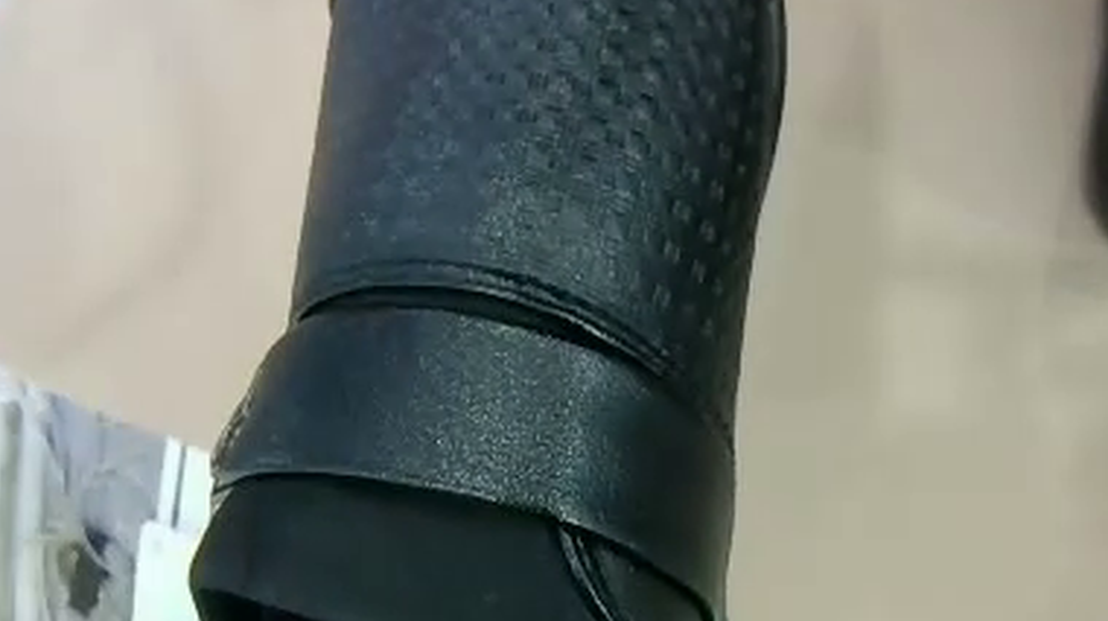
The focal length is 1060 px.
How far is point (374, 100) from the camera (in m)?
0.134
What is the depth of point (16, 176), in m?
0.470
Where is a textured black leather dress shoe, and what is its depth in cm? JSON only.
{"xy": [459, 575], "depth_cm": 11.0}
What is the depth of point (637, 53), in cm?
13.0
